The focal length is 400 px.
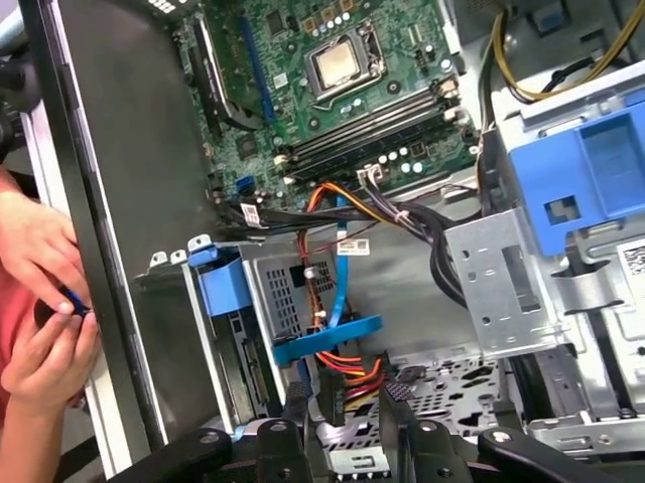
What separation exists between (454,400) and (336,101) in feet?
0.839

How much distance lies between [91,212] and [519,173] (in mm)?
244

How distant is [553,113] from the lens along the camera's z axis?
0.159 m

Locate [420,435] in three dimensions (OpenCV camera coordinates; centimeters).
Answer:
(2.7, 5.0, 10.6)

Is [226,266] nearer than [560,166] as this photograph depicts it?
No

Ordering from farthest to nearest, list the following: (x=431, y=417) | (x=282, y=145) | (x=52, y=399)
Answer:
(x=52, y=399), (x=282, y=145), (x=431, y=417)

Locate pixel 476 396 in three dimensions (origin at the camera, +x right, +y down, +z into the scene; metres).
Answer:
(0.095, 0.092, 0.243)

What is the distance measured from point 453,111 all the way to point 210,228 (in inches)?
9.06

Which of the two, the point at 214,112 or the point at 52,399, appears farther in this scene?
the point at 52,399

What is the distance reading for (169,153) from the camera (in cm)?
35.6

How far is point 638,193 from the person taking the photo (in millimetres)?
145

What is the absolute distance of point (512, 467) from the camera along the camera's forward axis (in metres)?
0.097

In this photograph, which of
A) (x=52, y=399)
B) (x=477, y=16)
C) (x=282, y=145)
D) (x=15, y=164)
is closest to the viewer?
(x=477, y=16)

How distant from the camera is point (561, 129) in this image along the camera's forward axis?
15.9 cm

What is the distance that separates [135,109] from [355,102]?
7.17 inches

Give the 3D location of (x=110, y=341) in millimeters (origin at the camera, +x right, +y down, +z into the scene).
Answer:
(-132, 59, 248)

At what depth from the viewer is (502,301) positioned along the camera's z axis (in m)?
0.172

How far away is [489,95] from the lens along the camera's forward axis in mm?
302

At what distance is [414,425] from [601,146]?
0.411 feet

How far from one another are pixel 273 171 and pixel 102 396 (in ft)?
1.251

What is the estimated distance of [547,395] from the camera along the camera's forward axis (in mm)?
184

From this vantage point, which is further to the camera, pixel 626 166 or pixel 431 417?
pixel 431 417

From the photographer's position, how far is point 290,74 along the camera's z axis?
36.7 cm
